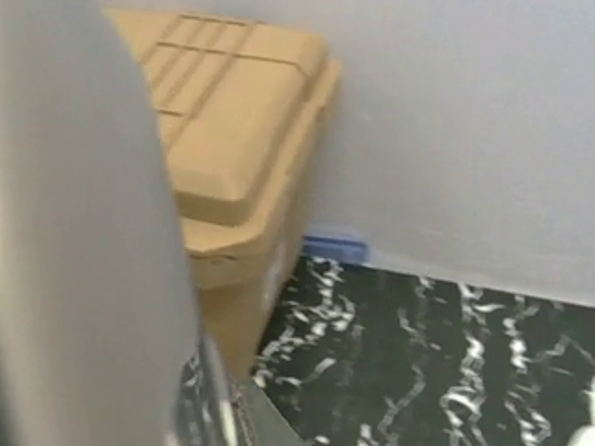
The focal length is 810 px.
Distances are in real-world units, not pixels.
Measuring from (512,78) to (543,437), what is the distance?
26.3 centimetres

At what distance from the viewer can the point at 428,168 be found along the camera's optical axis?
0.68 meters

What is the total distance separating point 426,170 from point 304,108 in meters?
0.16

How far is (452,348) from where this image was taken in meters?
0.66

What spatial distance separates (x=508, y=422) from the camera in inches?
23.75

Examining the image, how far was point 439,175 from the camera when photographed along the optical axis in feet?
2.25

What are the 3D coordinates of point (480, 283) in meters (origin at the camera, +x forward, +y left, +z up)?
(0.721, -0.155, -0.054)

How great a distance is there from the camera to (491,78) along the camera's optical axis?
63.4 cm

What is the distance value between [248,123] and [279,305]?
0.23 metres

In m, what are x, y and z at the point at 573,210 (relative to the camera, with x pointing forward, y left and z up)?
(0.675, -0.215, 0.008)

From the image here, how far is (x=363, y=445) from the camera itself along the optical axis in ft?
1.90

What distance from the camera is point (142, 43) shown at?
1.898 ft

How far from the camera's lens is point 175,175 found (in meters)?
0.46

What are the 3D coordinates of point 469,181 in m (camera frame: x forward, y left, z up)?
(0.682, -0.135, 0.032)

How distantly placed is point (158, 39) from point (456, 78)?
0.739 ft

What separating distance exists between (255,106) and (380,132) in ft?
0.59

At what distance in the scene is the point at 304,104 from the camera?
56.8 centimetres
